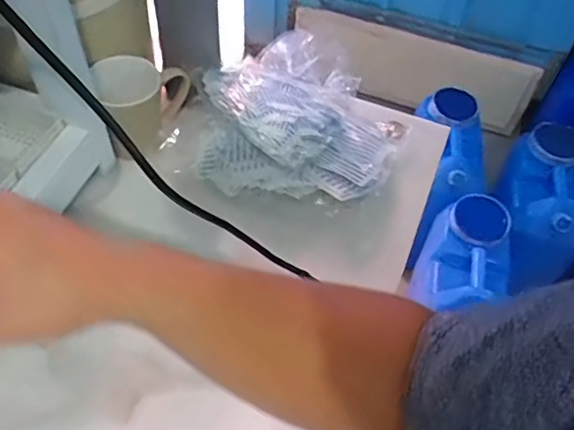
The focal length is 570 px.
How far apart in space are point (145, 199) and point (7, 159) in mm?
149

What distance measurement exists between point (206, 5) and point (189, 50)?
2.31 inches

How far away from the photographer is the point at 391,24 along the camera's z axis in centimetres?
174.9

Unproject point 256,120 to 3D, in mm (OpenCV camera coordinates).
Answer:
(-34, -105, 626)

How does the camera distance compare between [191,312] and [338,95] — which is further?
[338,95]

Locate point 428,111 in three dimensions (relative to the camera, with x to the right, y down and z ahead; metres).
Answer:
(0.360, -0.265, 1.462)

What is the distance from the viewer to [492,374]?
29.0 centimetres

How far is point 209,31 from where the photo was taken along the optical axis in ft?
2.14

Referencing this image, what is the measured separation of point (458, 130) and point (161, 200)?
0.96 m

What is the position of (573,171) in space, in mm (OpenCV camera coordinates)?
(620, -95, 1253)

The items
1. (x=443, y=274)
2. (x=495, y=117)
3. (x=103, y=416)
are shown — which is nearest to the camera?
(x=103, y=416)

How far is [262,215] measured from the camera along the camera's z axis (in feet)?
2.08

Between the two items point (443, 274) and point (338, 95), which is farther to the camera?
point (443, 274)

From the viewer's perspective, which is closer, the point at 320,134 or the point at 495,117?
the point at 320,134

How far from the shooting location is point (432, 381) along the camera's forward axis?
0.32 meters

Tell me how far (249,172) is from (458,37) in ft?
4.19

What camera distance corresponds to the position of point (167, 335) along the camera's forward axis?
0.33m

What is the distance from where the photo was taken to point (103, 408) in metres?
0.50

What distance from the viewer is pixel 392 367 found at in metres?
0.35

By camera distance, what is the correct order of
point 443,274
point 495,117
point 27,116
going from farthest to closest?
point 495,117 > point 443,274 > point 27,116

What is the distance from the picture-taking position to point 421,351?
348 mm

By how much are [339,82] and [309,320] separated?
1.278 feet

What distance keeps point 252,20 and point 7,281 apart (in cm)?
192.4
